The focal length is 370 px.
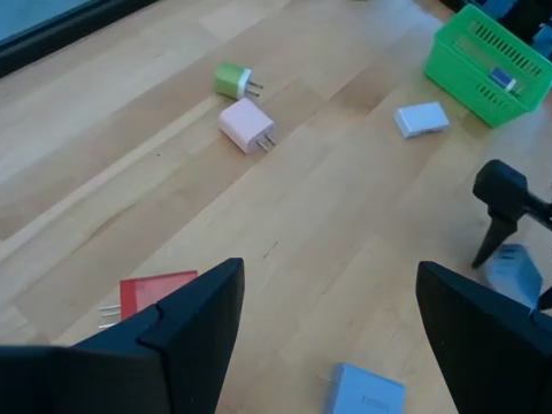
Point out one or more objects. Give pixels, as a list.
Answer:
- red block (159, 293)

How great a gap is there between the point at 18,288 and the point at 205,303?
303 millimetres

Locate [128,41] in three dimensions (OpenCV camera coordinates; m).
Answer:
(-0.168, -0.188, 0.431)

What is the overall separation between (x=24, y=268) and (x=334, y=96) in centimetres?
36.4

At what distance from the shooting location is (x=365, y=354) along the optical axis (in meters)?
0.33

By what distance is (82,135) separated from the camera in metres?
0.37

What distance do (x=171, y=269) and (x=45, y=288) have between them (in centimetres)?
9.9

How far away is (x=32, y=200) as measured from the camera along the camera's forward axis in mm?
338

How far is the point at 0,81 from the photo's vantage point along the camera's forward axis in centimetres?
38.1

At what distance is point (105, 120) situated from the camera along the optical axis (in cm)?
38.4

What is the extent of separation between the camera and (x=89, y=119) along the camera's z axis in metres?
0.38

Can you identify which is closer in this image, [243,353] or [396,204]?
[243,353]

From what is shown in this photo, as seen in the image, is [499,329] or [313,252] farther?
[313,252]

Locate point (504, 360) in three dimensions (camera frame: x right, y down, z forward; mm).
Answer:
(42, 28, 65)

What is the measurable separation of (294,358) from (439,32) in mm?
421

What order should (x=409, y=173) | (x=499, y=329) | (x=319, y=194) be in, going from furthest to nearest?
1. (x=409, y=173)
2. (x=319, y=194)
3. (x=499, y=329)

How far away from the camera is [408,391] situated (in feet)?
1.06

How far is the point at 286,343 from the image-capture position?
12.77 inches
